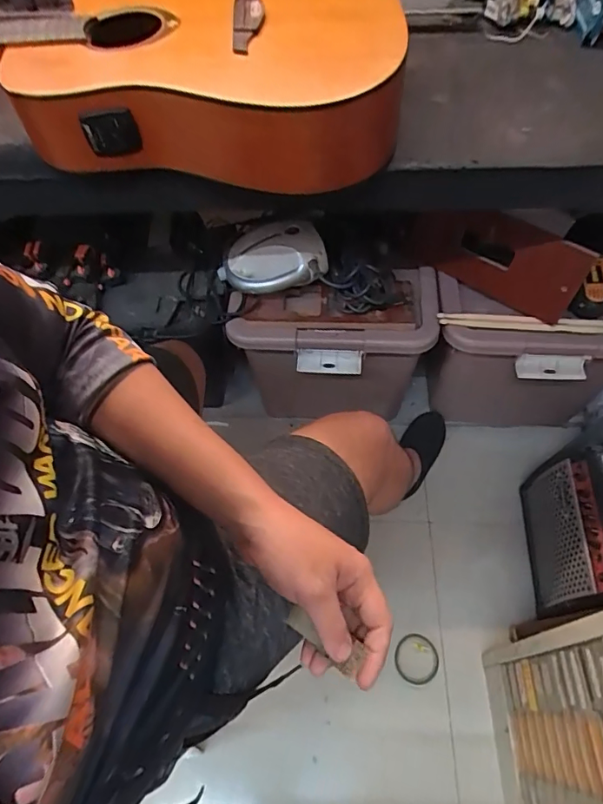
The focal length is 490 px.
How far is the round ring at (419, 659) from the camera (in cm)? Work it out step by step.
Opposite edges: (415, 633), (415, 686)
Real size: about 10.9 cm
Size in pixels = 686 - 633 = 53 px
Depth = focal length * real size / size in pixels = 490 * 10.9 / 53 = 100.8 cm
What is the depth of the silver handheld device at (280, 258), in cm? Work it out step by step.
Opposite edges: (218, 271), (325, 248)
Real size: about 22.0 cm
Size in pixels = sqrt((325 - 218)^2 + (271 - 248)^2) = 109 px
Depth = focal length * real size / size in pixels = 490 * 22.0 / 109 = 98.9 cm
